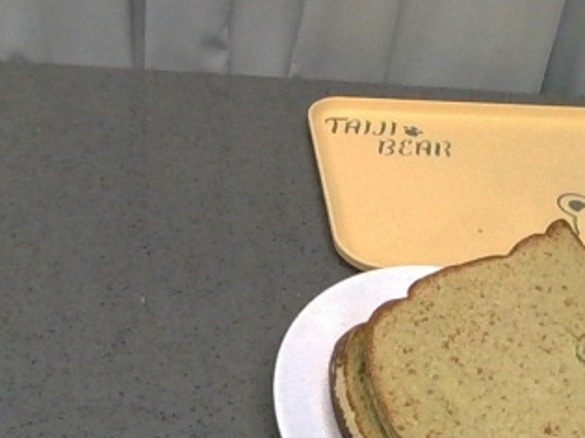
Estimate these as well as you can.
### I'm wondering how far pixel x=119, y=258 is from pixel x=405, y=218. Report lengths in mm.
218

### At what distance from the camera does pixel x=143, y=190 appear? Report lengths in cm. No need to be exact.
57

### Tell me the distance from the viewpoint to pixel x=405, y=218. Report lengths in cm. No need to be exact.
58

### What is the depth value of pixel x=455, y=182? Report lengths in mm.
623

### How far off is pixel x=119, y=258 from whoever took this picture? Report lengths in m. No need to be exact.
0.51

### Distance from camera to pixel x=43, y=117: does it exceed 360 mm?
Yes.

